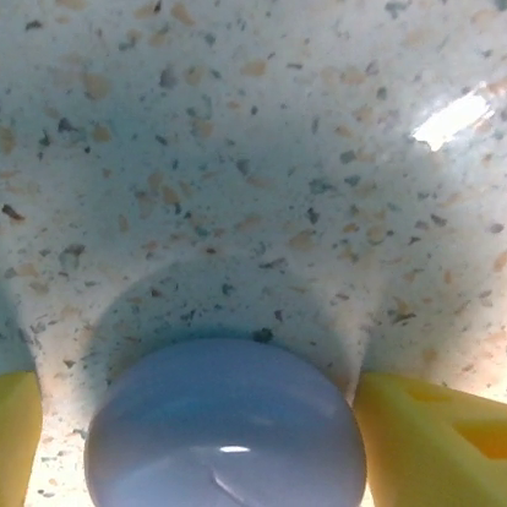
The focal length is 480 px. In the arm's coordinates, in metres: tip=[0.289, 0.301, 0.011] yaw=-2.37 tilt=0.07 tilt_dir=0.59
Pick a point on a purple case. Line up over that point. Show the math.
Purple case: at (224, 434)
Going straight down, the gripper lands at: (196, 396)
Gap right in the image ≈ 0.006 m
Gap up in the image ≈ 0.011 m (as if seen from straight overhead; perspective puts the point's pixel below the landing spot)
Image right, in the arm's axes = (cos(yaw), sin(yaw)) = (cos(-2.37), sin(-2.37)) = (-0.717, -0.697)
Image up, in the arm's axes = (-sin(yaw), cos(yaw)) = (0.697, -0.717)
Move = gap right * image right + gap up * image up = 0.006 * (-0.717, -0.697) + 0.011 * (0.697, -0.717) = (0.003, -0.012) m
Goal = tip + move = (0.289, 0.301) + (0.003, -0.012) = (0.292, 0.289) m
Distance to move = sqrt(0.003^2 + (-0.012)^2) = 0.012 m
Lined up to begin with (within 0.02 m)? 0.012 < 0.02, so yes
